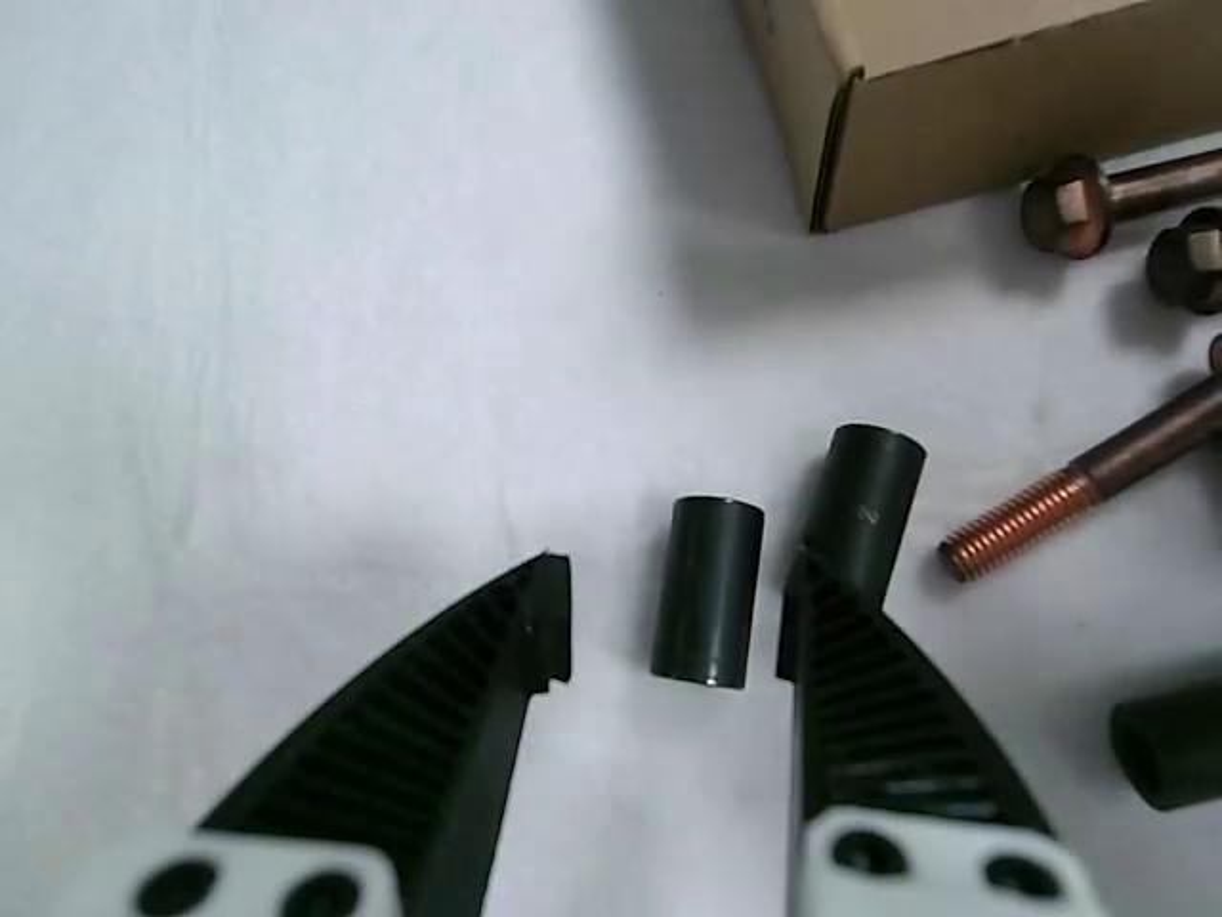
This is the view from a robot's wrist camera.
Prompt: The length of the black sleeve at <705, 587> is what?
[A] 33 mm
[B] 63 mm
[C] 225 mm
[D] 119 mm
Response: [A] 33 mm

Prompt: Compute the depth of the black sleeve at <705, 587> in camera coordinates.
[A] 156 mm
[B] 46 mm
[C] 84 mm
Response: [A] 156 mm

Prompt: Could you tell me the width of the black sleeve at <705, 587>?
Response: 17 mm

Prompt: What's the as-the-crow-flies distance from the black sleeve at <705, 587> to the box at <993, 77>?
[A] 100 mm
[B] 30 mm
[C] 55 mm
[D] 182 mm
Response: [A] 100 mm

